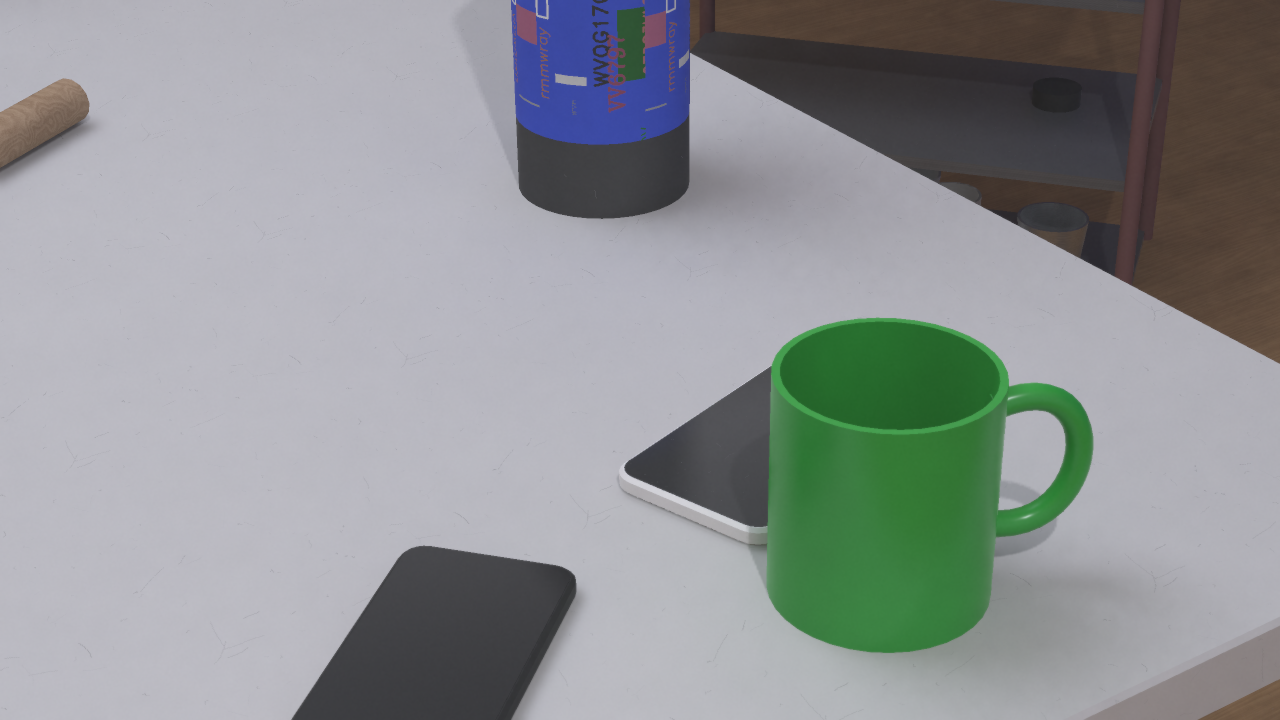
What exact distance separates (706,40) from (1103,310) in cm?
174.3

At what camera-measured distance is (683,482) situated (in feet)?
2.692

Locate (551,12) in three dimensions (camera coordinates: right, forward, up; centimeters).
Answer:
(-4.2, 100.3, 16.5)

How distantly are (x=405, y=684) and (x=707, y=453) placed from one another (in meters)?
0.181

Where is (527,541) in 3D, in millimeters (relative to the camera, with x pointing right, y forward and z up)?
(-43, 801, -69)

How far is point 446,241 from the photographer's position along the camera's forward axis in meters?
1.028

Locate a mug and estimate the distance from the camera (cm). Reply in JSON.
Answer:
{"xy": [898, 498], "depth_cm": 70.6}

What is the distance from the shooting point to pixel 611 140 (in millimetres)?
1029

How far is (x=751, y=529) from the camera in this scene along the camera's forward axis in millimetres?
793

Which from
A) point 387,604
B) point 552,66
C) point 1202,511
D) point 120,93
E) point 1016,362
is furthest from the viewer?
point 120,93

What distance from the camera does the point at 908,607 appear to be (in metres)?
0.729

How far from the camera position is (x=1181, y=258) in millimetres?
2584

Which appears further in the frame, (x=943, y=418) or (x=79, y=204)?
(x=79, y=204)

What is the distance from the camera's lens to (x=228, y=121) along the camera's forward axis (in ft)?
3.817

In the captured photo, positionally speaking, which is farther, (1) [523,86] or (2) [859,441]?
(1) [523,86]

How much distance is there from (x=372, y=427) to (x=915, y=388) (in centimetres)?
23.6

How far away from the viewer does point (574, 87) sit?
101.7cm

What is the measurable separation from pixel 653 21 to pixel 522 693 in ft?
1.326
